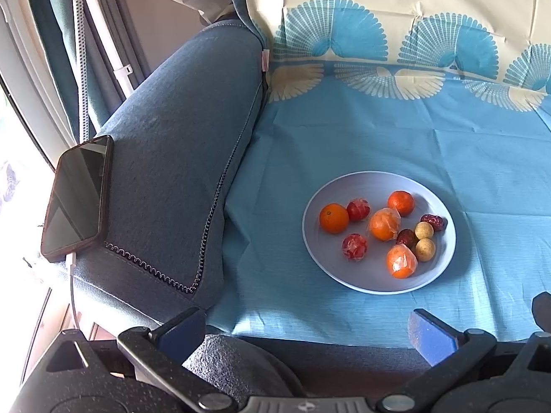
Pushing the plastic-wrapped orange fruit at column 384, row 223 in a straight line until it touches the dark phone: which way does the plastic-wrapped orange fruit at column 384, row 223 travel in the camera's view, right or left? Left.
If the plastic-wrapped orange fruit at column 384, row 223 tows the dark phone behind it, which way is the pair heading in the image, right or left? Right.
If this photo were flipped left-to-right, on which side would the light blue cloth at column 549, row 199 appear, right or left? Left.
For the dark phone and the plastic-wrapped orange fruit at column 384, row 223 to be equally far from the camera by moving only the dark phone, should the dark phone go away from the camera or toward the camera? Away from the camera.
